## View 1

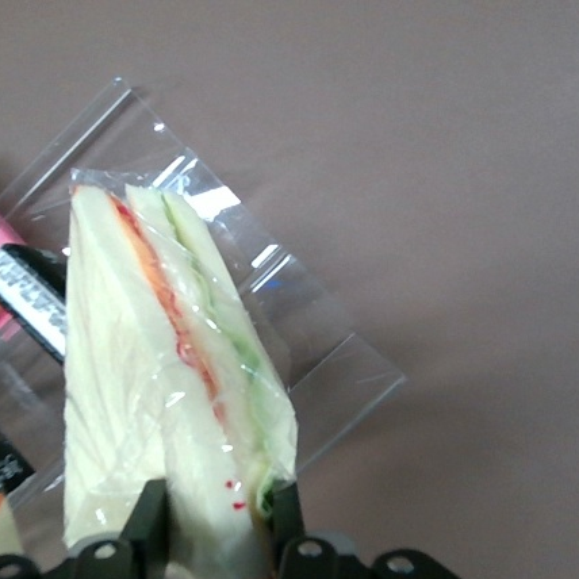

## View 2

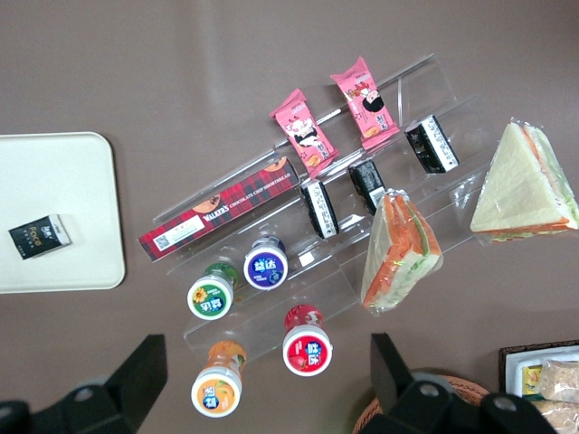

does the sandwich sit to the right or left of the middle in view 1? left
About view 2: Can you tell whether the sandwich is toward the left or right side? right
